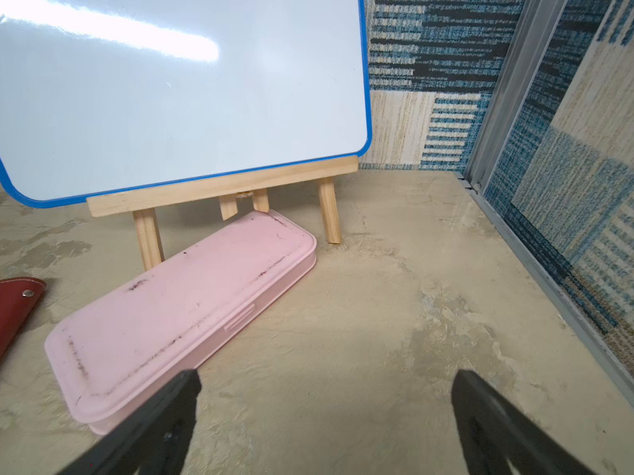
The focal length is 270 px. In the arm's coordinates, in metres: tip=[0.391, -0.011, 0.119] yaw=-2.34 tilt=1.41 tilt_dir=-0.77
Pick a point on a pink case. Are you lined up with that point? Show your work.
Pink case: at (157, 325)
Spot straight below the gripper: below the picture
Gap right in the picture: about -0.119 m
Gap up in the picture: about 0.070 m
Picture right, in the arm's axes = (cos(yaw), sin(yaw)) = (cos(-2.34), sin(-2.34)) = (-0.696, -0.718)
Picture up, in the arm's axes = (-sin(yaw), cos(yaw)) = (0.718, -0.696)
Move = gap right * picture right + gap up * picture up = -0.119 * (-0.696, -0.718) + 0.070 * (0.718, -0.696) = (0.133, 0.037) m
Target = tip + move = (0.391, -0.011) + (0.133, 0.037) = (0.524, 0.026) m
Length of the move = sqrt(0.133^2 + 0.037^2) = 0.138 m
Lined up (within 0.02 m)? 0.138 >= 0.02, so no
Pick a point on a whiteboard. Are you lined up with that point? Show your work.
Whiteboard: at (115, 94)
Spot straight below the gripper: below the picture
Gap right in the picture: about -0.162 m
Gap up in the picture: about 0.170 m
Picture right, in the arm's axes = (cos(yaw), sin(yaw)) = (cos(-2.34), sin(-2.34)) = (-0.696, -0.718)
Picture up, in the arm's axes = (-sin(yaw), cos(yaw)) = (0.718, -0.696)
Move = gap right * picture right + gap up * picture up = -0.162 * (-0.696, -0.718) + 0.170 * (0.718, -0.696) = (0.235, -0.002) m
Target = tip + move = (0.391, -0.011) + (0.235, -0.002) = (0.626, -0.013) m
Length of the move = sqrt(0.235^2 + (-0.002)^2) = 0.235 m
Lined up (within 0.02 m)? 0.235 >= 0.02, so no
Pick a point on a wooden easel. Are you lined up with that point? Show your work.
Wooden easel: at (239, 185)
Spot straight below the gripper: below the picture
Gap right in the picture: about -0.077 m
Gap up in the picture: about 0.165 m
Picture right, in the arm's axes = (cos(yaw), sin(yaw)) = (cos(-2.34), sin(-2.34)) = (-0.696, -0.718)
Picture up, in the arm's axes = (-sin(yaw), cos(yaw)) = (0.718, -0.696)
Move = gap right * picture right + gap up * picture up = -0.077 * (-0.696, -0.718) + 0.165 * (0.718, -0.696) = (0.172, -0.060) m
Target = tip + move = (0.391, -0.011) + (0.172, -0.060) = (0.563, -0.071) m
Length of the move = sqrt(0.172^2 + (-0.060)^2) = 0.182 m
Lined up (within 0.02 m)? 0.182 >= 0.02, so no
